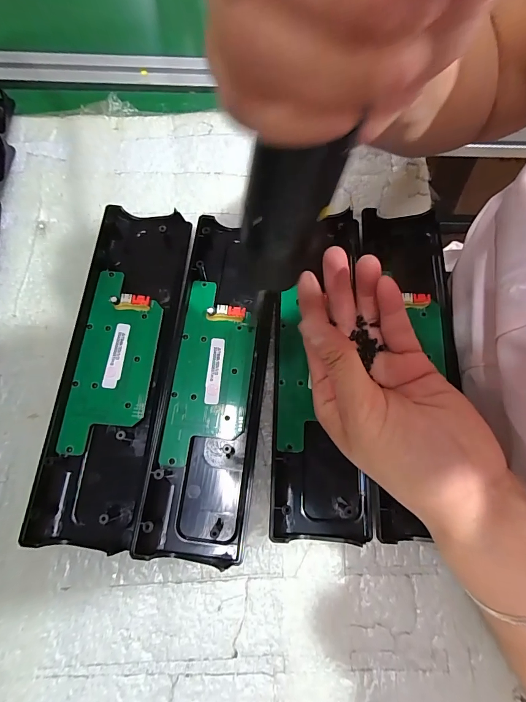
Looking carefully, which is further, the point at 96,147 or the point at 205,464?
the point at 96,147

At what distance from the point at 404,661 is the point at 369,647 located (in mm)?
22

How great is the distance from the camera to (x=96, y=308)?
26.8 centimetres

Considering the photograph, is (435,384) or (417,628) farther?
(417,628)

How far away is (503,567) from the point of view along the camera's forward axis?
0.158 m

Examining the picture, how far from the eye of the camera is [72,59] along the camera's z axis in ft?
1.190

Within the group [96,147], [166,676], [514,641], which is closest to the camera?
[514,641]

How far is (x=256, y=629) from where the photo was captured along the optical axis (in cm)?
22.1

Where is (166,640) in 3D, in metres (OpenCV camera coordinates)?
(-0.060, 0.179, 0.218)

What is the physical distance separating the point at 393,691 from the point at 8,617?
0.786ft

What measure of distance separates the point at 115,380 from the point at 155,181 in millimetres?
183

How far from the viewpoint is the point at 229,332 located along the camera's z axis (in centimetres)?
26.6

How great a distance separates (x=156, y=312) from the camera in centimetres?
26.9

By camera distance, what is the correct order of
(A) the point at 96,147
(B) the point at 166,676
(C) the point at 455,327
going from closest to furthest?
(B) the point at 166,676
(C) the point at 455,327
(A) the point at 96,147

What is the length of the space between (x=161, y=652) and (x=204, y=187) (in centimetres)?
34.4

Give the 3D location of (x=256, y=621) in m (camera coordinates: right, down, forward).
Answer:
(-0.004, 0.171, 0.222)

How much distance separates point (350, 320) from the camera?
0.668 feet

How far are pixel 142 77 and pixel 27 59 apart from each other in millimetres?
120

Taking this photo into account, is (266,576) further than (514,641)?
Yes

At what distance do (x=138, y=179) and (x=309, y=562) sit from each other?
33.6 centimetres

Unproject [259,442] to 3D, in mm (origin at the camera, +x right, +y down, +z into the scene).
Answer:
(-2, 66, 254)

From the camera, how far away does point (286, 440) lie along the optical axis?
0.799 feet

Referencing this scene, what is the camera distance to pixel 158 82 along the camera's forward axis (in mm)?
362
